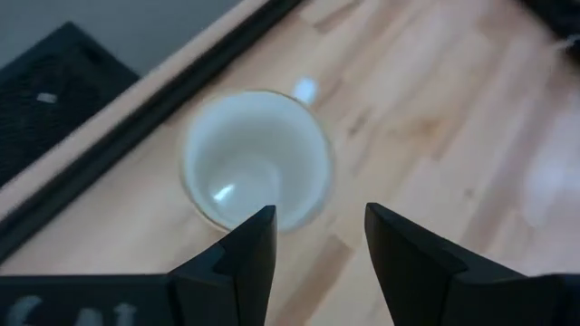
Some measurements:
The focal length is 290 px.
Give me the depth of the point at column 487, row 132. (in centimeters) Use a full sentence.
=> From the lens, the point at column 487, row 132 is about 38 centimeters away.
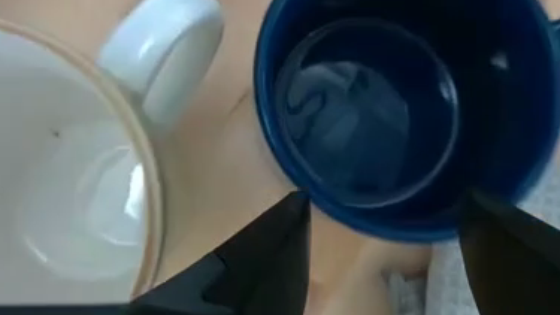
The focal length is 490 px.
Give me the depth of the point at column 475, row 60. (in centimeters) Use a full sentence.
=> From the lens, the point at column 475, row 60 is about 18 centimeters away.
